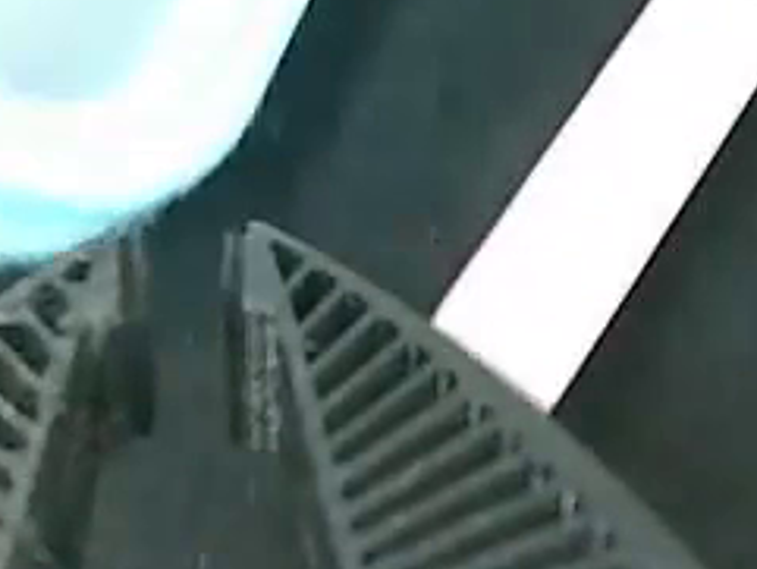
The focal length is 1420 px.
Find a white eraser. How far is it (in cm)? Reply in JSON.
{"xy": [614, 171], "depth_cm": 18.4}
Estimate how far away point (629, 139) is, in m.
0.186
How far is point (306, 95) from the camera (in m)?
0.189
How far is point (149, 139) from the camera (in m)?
0.166
